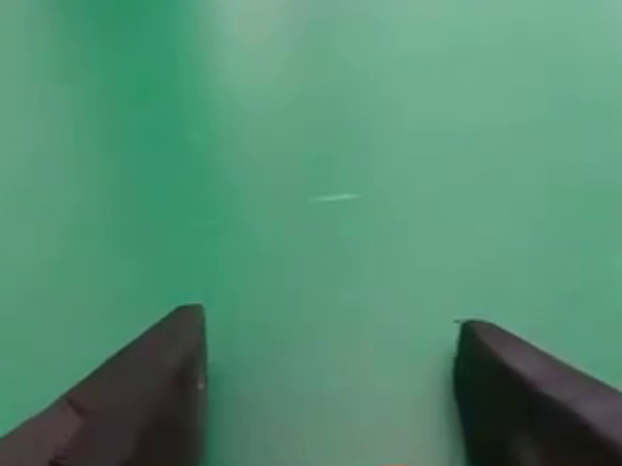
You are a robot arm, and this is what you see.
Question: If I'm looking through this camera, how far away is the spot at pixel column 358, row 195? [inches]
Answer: 4.7 inches

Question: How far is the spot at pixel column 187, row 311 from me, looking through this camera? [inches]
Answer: 4.0 inches

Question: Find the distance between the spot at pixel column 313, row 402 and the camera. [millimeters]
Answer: 105 millimeters

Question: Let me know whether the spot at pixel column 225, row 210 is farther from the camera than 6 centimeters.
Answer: yes

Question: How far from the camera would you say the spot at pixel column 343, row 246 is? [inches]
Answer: 4.6 inches

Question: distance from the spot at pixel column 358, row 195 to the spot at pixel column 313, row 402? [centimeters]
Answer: 3.7 centimeters

